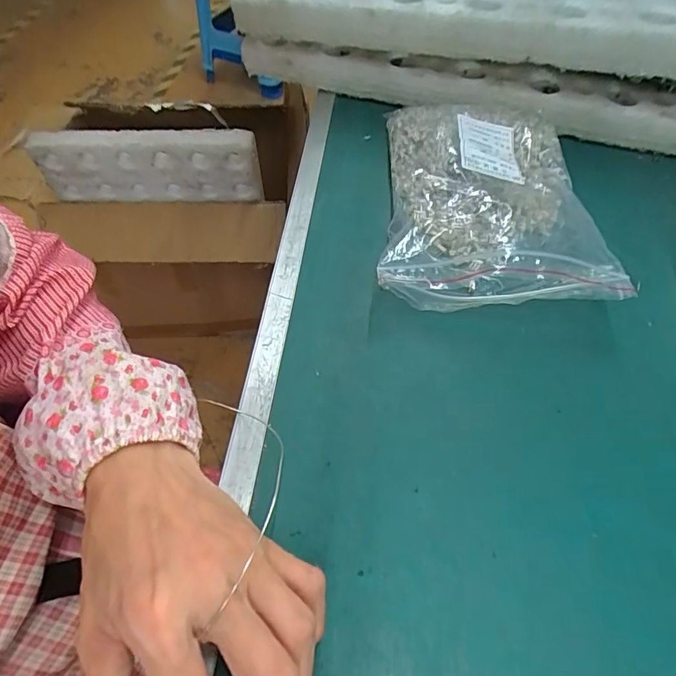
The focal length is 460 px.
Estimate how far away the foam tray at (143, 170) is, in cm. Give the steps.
Opposite edges: (31, 159), (259, 159)
True size ≈ 41.0 cm
Size in pixels = 259 − 31 = 228 px
Depth = focal length × true size ÷ size in pixels = 460 × 41.0 ÷ 228 = 82.7 cm
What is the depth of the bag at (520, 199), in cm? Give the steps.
Opposite edges: (376, 275), (628, 275)
True size ≈ 20.3 cm
Size in pixels = 628 − 376 = 252 px
Depth = focal length × true size ÷ size in pixels = 460 × 20.3 ÷ 252 = 37.1 cm
